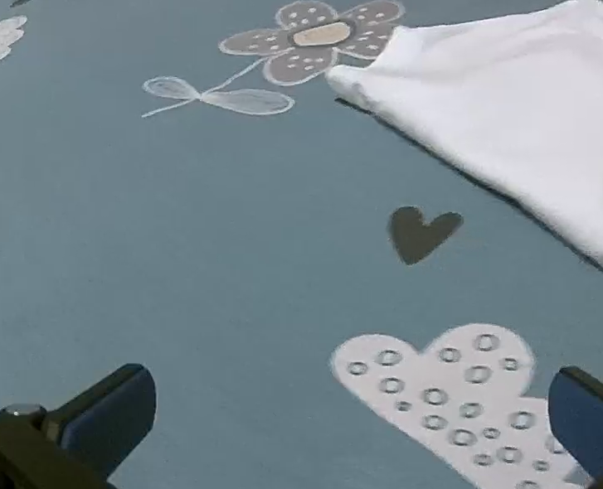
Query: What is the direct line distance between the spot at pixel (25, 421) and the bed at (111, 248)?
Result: Taking depth into account, the spot at pixel (25, 421) and the bed at (111, 248) are 9.8 inches apart.
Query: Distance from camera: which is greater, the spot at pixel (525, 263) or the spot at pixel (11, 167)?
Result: Of the two, the spot at pixel (525, 263) and the spot at pixel (11, 167), the farther is the spot at pixel (11, 167).
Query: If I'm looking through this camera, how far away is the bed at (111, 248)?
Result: The bed at (111, 248) appears at a camera distance of 13.3 inches.
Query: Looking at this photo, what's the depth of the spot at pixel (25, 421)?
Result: The photo places the spot at pixel (25, 421) at a depth of 3.8 inches.
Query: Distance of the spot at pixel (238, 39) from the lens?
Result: Measured from the camera, the spot at pixel (238, 39) is 20.3 inches away.
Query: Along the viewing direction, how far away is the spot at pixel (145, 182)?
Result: Along the camera's viewing axis, the spot at pixel (145, 182) is 14.9 inches out.
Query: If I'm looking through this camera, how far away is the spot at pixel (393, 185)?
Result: The camera sees the spot at pixel (393, 185) at a depth of 13.8 inches.
